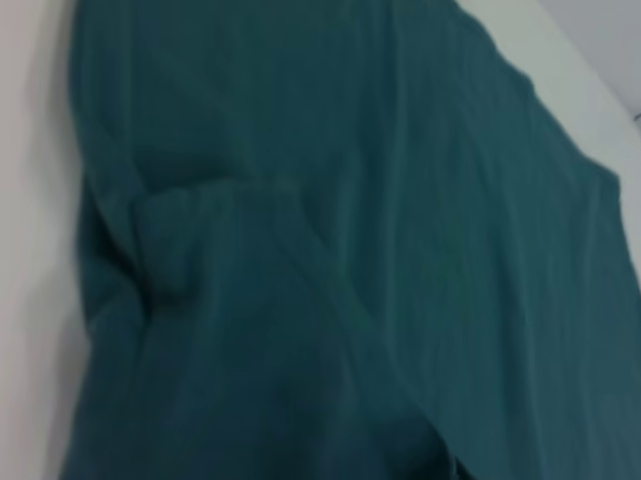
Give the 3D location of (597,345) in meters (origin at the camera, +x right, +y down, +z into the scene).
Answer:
(0.182, 0.070, 0.454)

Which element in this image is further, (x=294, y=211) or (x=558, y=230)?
(x=558, y=230)

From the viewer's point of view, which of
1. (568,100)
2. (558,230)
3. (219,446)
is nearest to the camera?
(219,446)

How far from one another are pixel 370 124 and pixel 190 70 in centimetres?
12.2

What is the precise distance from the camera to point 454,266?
347 millimetres

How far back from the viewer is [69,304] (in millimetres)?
171

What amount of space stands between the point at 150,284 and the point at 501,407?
0.19 m

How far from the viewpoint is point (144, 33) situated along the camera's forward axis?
239 mm

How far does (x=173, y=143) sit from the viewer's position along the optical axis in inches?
8.82

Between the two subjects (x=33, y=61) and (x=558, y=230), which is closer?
(x=33, y=61)

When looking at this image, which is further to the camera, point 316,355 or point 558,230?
point 558,230

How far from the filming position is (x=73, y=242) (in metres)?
0.18

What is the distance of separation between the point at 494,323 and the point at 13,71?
0.26 meters

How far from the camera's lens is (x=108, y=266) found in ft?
0.60

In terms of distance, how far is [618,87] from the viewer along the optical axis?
99.7cm

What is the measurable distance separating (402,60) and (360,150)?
0.369ft

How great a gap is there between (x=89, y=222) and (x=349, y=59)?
0.705 ft

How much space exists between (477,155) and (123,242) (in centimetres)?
31.0

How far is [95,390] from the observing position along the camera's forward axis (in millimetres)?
162

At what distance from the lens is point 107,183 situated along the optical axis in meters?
0.19

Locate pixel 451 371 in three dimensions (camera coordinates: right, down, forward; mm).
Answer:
(57, 58, 297)

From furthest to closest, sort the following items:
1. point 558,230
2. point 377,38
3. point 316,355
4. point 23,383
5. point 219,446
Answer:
point 558,230
point 377,38
point 316,355
point 219,446
point 23,383

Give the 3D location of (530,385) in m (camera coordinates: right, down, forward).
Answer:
(0.105, 0.073, 0.344)
